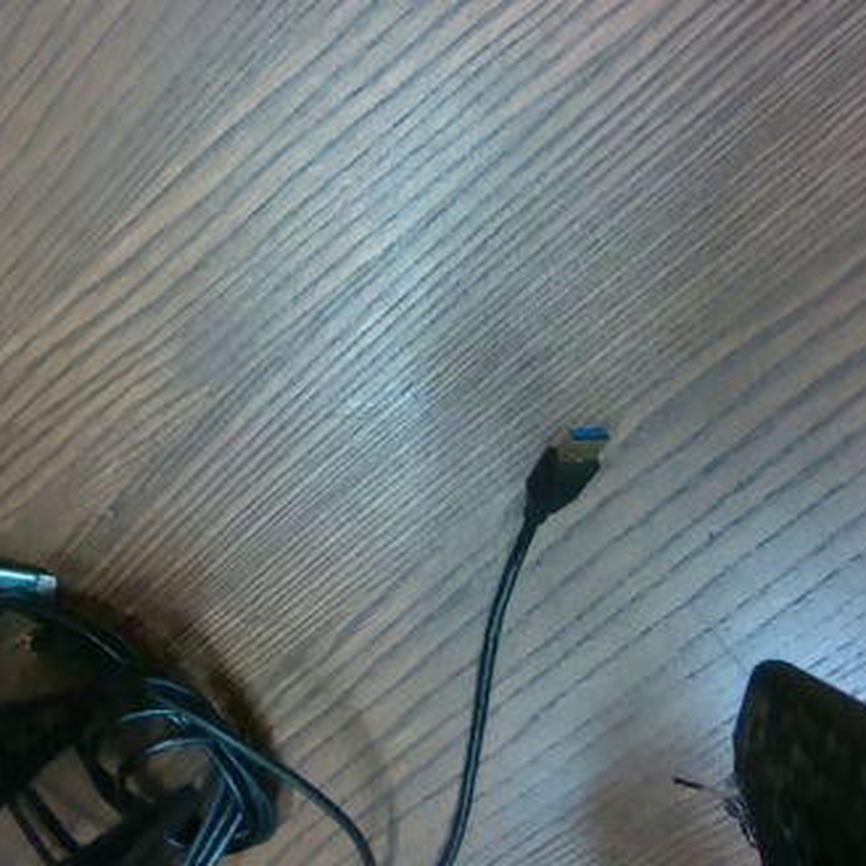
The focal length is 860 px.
The gap between the jaw tips and the small plug at 571,460 is about 21.0 cm.
